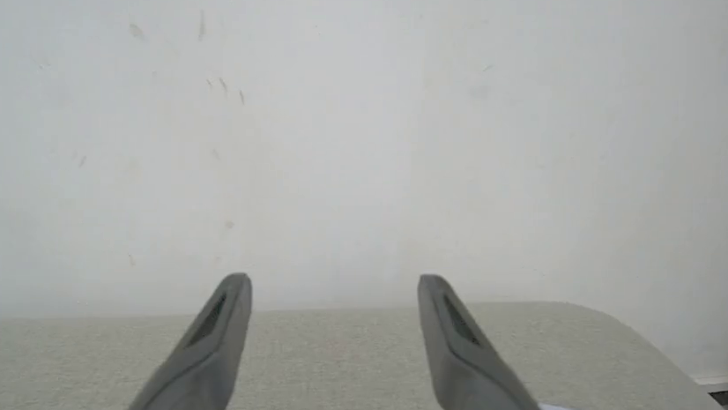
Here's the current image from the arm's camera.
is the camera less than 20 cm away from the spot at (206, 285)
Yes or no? no
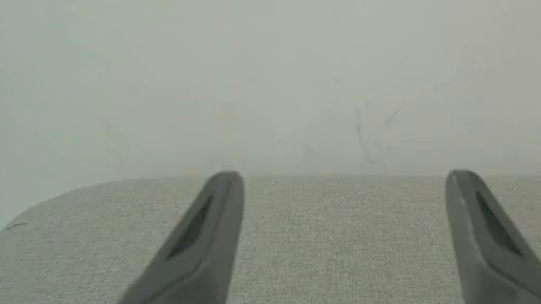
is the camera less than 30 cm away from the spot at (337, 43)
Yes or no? no
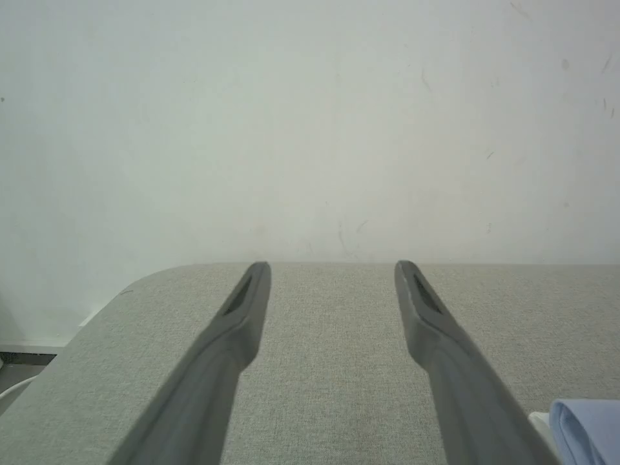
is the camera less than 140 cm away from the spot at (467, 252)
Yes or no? yes
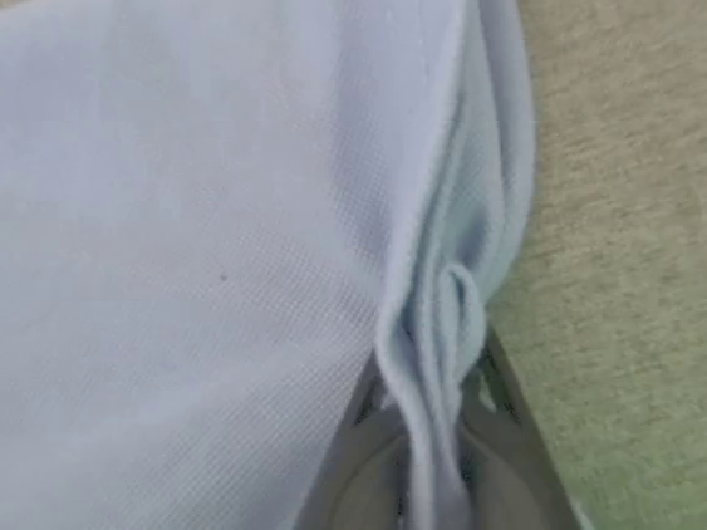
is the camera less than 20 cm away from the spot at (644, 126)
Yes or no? yes
